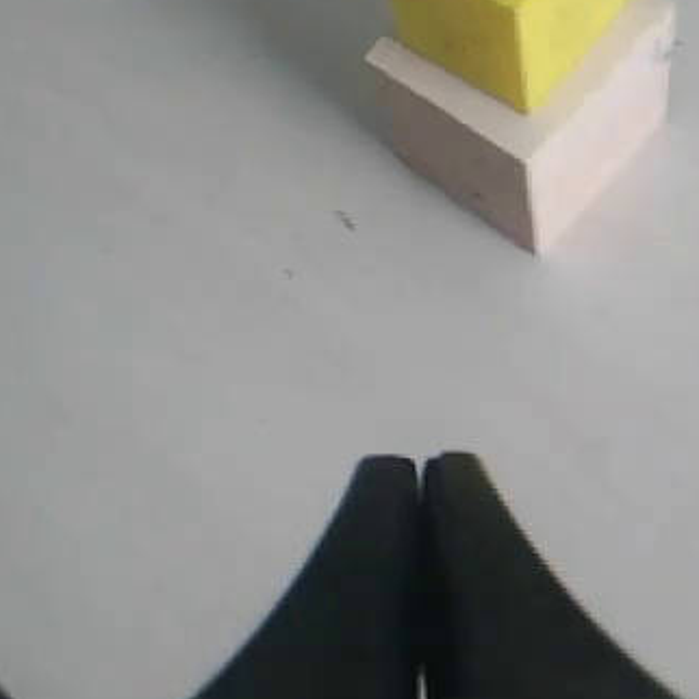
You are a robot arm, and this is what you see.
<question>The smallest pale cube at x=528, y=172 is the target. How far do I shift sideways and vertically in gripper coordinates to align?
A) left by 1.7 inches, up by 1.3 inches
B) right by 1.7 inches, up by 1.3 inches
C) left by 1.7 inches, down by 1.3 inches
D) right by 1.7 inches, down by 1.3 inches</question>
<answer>D) right by 1.7 inches, down by 1.3 inches</answer>
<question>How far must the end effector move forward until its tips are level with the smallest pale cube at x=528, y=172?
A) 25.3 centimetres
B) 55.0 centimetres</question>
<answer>A) 25.3 centimetres</answer>
